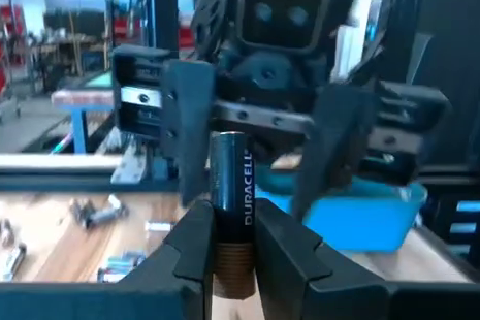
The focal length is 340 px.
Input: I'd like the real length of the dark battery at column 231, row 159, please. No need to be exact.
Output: 3 cm.
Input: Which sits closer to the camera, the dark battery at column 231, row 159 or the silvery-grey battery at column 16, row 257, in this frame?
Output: The dark battery.
